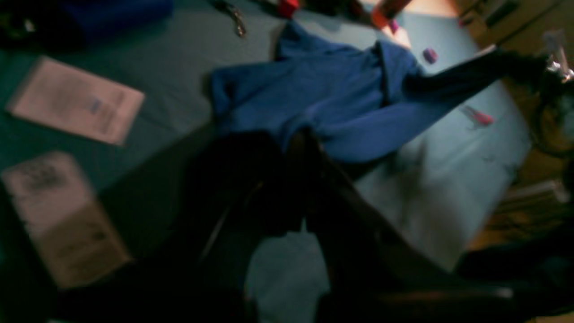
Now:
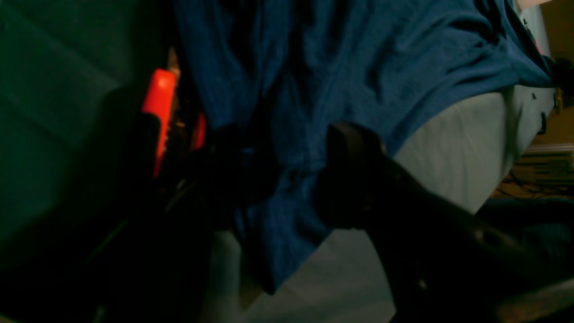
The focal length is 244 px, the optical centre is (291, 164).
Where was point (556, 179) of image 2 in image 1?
[549, 214]
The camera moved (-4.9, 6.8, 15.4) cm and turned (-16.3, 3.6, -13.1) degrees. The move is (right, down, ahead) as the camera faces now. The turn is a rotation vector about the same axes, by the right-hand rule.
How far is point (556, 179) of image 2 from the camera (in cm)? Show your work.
Match in image 1: (549, 214)
Lens distortion: too large to triangulate
Depth ~ 74.9 cm
